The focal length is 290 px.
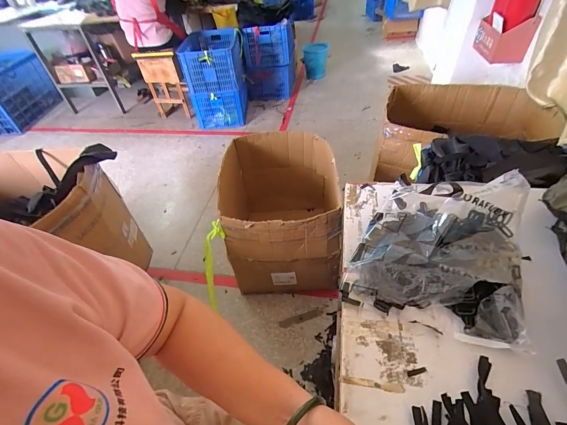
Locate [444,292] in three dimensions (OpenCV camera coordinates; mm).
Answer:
(251, 124, 455)

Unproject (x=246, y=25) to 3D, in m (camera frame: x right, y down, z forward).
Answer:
(-0.278, -1.413, 2.209)

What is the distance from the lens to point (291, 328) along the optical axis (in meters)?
1.23

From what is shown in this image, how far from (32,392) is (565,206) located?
0.76 metres

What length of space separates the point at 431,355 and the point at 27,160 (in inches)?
52.51

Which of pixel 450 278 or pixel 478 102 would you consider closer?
pixel 450 278

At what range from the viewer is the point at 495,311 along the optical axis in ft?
1.46

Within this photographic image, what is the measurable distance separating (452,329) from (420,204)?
25.7cm

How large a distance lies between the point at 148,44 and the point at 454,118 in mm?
1989

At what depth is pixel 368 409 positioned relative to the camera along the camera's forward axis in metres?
0.40

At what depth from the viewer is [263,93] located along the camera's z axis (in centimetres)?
257.9

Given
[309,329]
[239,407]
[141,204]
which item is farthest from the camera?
[141,204]

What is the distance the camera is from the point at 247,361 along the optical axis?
0.34 m

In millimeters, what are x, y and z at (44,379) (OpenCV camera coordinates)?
(-146, 102, 179)

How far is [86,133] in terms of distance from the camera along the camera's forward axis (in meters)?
2.41

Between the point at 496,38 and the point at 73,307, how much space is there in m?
1.96

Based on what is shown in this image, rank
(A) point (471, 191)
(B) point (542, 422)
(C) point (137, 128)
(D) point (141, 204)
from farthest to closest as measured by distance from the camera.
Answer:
1. (C) point (137, 128)
2. (D) point (141, 204)
3. (A) point (471, 191)
4. (B) point (542, 422)

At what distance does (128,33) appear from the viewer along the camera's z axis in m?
1.90

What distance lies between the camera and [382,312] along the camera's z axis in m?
0.48

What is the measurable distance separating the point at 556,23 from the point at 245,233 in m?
1.41

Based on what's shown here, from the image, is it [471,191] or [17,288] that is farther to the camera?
[471,191]

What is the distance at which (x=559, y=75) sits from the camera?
115.2cm

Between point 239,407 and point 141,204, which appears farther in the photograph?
point 141,204
